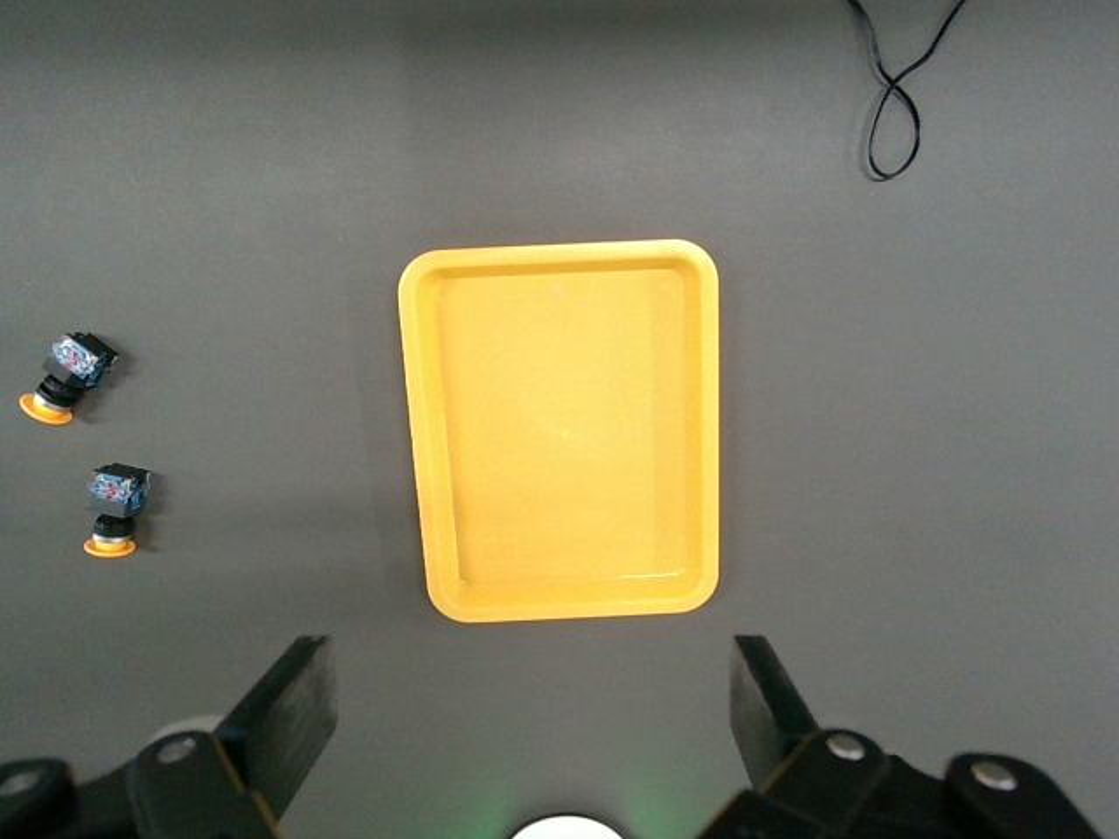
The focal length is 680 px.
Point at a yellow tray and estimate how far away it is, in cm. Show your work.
Position in the image: (560, 430)
Endpoints: (556, 246), (573, 618)
Apparent size = √((573 - 556)² + (618 - 246)²) = 372 px
Actual size ≈ 33.5 cm
Distance from the camera = focal length × actual size / apparent size = 680 × 33.5 / 372 = 61.2 cm
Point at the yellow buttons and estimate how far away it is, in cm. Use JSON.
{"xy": [65, 376], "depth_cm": 57.7}
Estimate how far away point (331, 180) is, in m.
0.571
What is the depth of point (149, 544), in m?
0.641
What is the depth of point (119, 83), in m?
0.555
